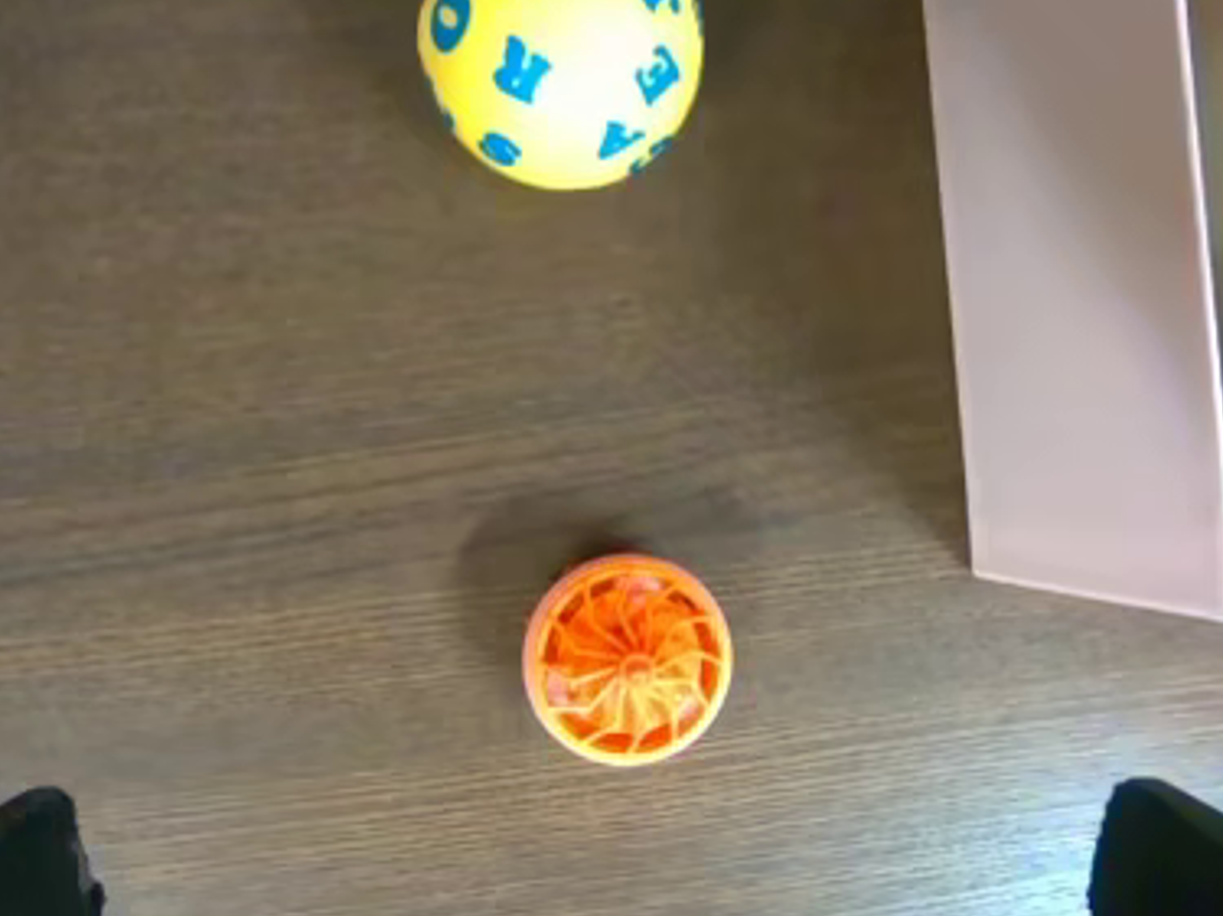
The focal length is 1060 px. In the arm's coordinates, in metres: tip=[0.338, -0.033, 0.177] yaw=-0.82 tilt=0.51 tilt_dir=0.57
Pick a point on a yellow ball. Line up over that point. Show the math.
Yellow ball: pixel (559, 40)
Going straight down, the gripper lands at: (530, 637)
Offset right in the image ≈ 0.003 m
Offset up in the image ≈ 0.131 m
Image right, in the arm's axes = (cos(yaw), sin(yaw)) = (cos(-0.82), sin(-0.82)) = (0.682, -0.731)
Image up, in the arm's axes = (-sin(yaw), cos(yaw)) = (0.731, 0.682)
Move = offset right × image right + offset up × image up = 0.003 × (0.682, -0.731) + 0.131 × (0.731, 0.682) = (0.098, 0.087) m
Target = tip + move = (0.338, -0.033) + (0.098, 0.087) = (0.436, 0.054) m
Length of the move = √(0.098² + 0.087²) = 0.131 m
Lined up before moving (within 0.02 m)? 0.131 ≥ 0.02, so no
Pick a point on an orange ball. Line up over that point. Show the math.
Orange ball: pixel (631, 660)
Going straight down, the gripper lands at: (530, 637)
Offset right in the image ≈ 0.024 m
Offset up in the image ≈ -0.005 m
Image right, in the arm's axes = (cos(yaw), sin(yaw)) = (cos(-0.82), sin(-0.82)) = (0.682, -0.731)
Image up, in the arm's axes = (-sin(yaw), cos(yaw)) = (0.731, 0.682)
Move = offset right × image right + offset up × image up = 0.024 × (0.682, -0.731) + (-0.005) × (0.731, 0.682) = (0.013, -0.021) m
Target = tip + move = (0.338, -0.033) + (0.013, -0.021) = (0.351, -0.054) m
Length of the move = √(0.013² + (-0.021)²) = 0.025 m
Lined up before moving (within 0.02 m)? 0.025 ≥ 0.02, so no
